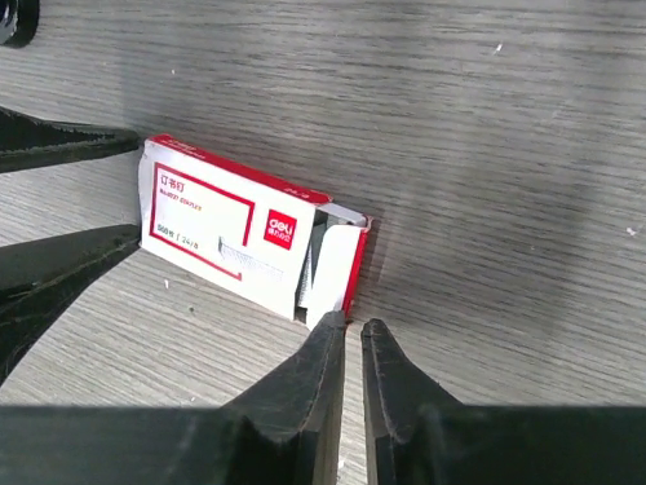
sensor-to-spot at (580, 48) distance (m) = 0.11
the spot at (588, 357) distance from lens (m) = 0.12
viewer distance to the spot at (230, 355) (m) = 0.19
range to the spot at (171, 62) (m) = 0.17
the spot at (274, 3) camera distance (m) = 0.15
